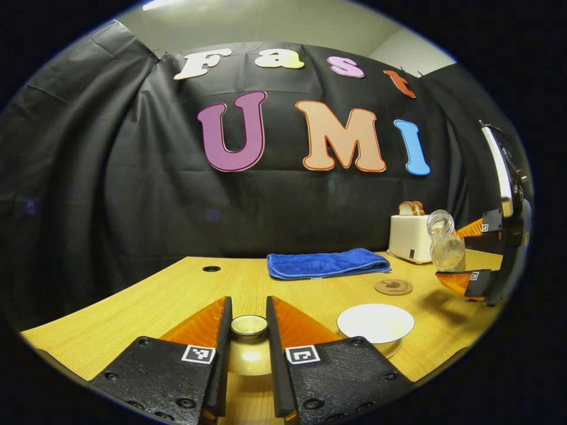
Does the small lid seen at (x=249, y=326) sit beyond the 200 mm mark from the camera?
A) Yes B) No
B
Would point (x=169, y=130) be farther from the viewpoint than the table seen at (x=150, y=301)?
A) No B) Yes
B
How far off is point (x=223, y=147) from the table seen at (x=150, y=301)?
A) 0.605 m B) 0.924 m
A
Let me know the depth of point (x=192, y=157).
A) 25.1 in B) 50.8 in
A
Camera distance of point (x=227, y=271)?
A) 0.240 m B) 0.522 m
B
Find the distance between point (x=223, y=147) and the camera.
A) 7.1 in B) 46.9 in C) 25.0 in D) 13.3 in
C
